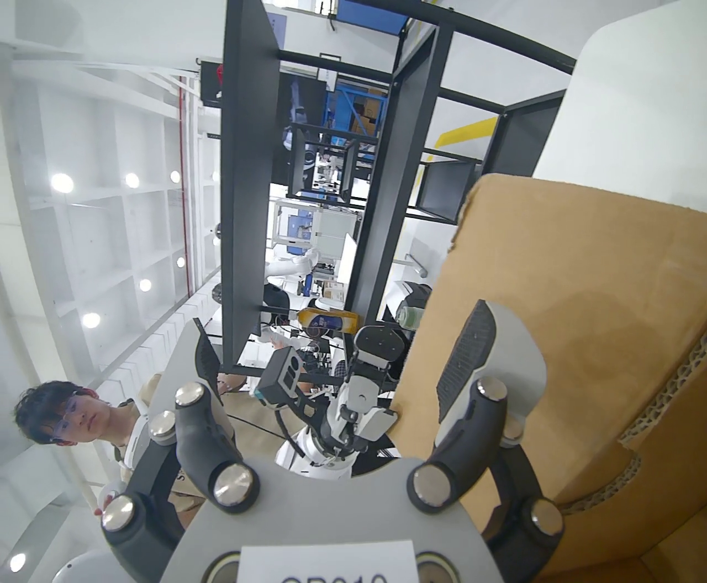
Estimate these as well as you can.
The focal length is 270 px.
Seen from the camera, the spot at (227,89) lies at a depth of 16.8 in.
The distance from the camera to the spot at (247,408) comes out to 33.1 in.
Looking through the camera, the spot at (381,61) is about 100.9 in away.
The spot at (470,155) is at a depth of 61.1 in.
